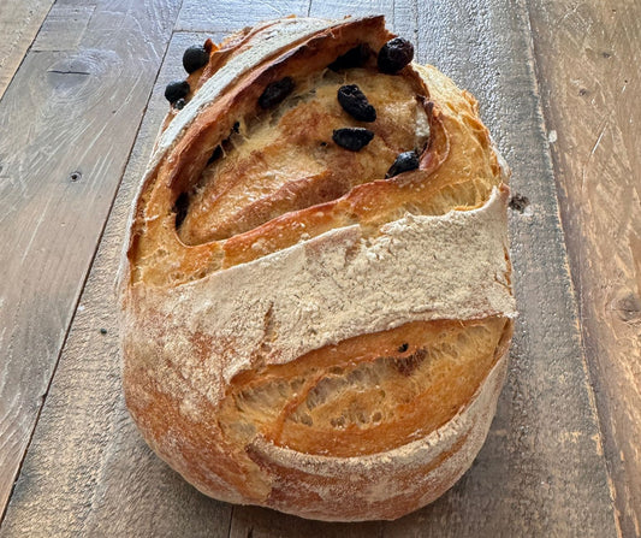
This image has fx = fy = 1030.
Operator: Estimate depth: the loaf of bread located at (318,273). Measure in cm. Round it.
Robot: 44
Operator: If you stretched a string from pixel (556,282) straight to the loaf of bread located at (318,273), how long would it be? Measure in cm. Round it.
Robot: 20
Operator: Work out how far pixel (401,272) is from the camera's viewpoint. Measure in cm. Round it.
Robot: 44
